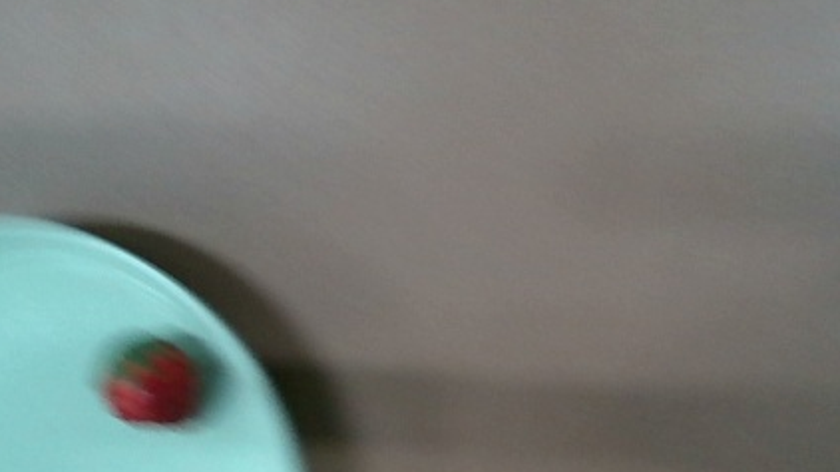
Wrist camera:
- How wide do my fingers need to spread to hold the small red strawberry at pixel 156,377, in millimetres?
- 32 millimetres.
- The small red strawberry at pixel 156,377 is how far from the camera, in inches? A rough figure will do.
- 10 inches.
